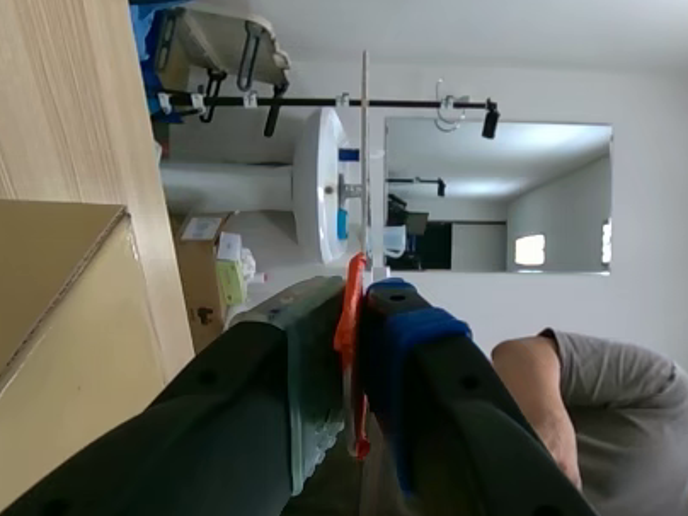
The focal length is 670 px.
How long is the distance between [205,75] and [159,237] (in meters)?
1.985

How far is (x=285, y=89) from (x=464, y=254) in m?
0.936

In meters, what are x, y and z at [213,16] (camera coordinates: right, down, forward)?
(-0.366, -0.689, 1.974)

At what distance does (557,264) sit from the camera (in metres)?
2.620

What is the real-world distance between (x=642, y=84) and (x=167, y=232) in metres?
2.333

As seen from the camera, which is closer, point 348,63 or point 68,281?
point 68,281

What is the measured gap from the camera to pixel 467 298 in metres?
2.501

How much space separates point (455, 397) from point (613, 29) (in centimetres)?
227.9

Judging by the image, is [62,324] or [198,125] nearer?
[62,324]

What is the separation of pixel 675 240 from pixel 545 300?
54.4 centimetres

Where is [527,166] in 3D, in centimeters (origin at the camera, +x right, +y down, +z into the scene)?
(74.2, -37.2, 264.9)

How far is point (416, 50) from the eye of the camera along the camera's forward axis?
7.695 ft

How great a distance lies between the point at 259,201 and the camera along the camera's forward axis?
93.85 inches

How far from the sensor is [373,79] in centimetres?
250.2

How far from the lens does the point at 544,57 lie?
2328 millimetres

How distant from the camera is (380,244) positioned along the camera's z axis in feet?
8.352

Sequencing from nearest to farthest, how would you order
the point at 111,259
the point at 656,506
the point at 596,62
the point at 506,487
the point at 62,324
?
1. the point at 506,487
2. the point at 62,324
3. the point at 111,259
4. the point at 656,506
5. the point at 596,62

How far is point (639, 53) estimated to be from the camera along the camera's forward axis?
2.237 metres

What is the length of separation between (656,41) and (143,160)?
2110 millimetres

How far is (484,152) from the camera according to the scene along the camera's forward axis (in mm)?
2600

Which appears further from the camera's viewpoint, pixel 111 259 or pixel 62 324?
pixel 111 259

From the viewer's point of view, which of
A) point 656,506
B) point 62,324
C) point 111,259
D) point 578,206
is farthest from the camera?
point 578,206

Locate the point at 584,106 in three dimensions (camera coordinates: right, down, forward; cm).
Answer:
(90.6, -57.2, 244.1)
